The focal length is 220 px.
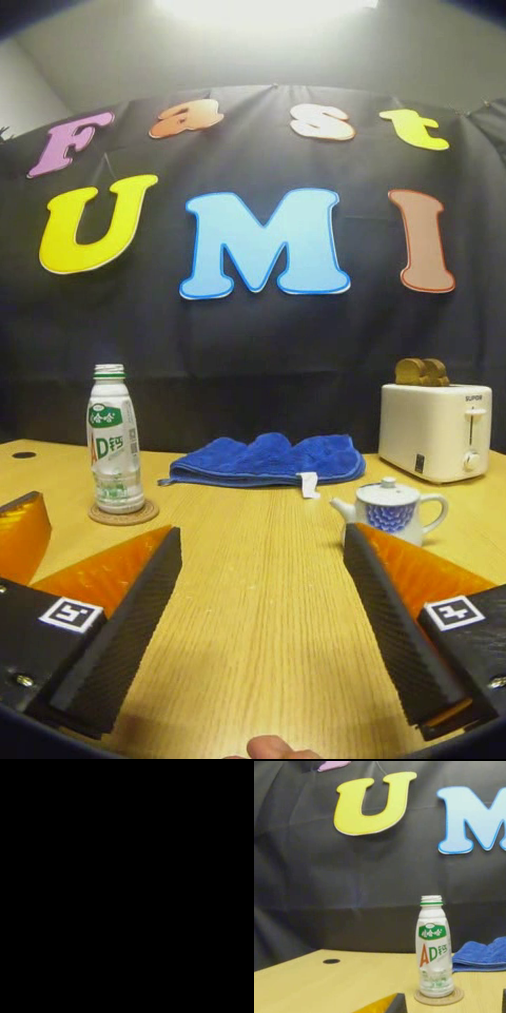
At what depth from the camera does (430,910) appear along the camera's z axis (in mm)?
346

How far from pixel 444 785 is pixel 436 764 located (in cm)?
14.8

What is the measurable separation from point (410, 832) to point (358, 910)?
1.236 ft

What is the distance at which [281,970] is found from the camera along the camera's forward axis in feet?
1.818

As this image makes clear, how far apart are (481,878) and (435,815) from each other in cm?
31.5

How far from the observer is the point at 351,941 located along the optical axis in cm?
80.6

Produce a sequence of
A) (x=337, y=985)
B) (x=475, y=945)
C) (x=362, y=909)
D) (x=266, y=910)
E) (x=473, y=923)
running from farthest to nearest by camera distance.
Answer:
(x=266, y=910), (x=362, y=909), (x=473, y=923), (x=475, y=945), (x=337, y=985)

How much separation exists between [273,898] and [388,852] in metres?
0.623

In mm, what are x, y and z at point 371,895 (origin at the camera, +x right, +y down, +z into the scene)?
(-32, 37, 785)

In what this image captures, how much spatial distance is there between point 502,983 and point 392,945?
451mm

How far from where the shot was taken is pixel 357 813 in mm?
844

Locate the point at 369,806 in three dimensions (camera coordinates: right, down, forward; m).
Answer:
(-0.064, -0.379, 0.838)

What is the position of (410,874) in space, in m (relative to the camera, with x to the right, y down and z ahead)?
(0.107, -0.052, 0.741)

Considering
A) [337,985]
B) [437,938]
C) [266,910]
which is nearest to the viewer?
[437,938]

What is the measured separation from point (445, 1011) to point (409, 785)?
875 millimetres

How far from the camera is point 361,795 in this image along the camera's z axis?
0.854 meters

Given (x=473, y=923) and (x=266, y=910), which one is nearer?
(x=473, y=923)

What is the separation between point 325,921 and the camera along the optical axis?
854 mm

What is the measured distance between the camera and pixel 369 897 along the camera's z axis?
788 mm

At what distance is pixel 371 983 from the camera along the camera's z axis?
44.7cm

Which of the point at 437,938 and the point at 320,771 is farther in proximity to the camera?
the point at 320,771

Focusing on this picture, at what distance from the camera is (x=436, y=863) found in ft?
2.338

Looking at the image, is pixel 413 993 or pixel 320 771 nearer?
pixel 413 993
